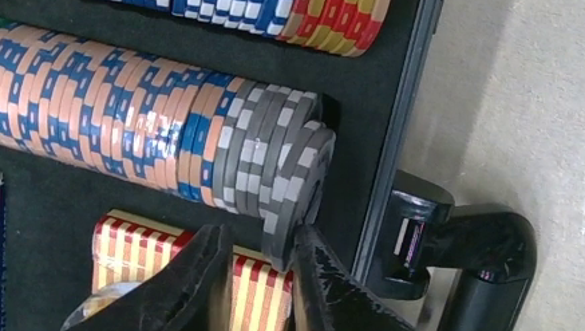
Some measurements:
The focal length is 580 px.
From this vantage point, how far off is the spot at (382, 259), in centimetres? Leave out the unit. 16.9
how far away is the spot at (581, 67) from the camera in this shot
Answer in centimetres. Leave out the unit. 18.5
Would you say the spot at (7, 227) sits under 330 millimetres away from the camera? yes
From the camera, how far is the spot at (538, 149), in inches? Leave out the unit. 7.8
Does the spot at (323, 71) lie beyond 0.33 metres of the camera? no
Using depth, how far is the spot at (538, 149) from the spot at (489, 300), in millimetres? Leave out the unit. 54
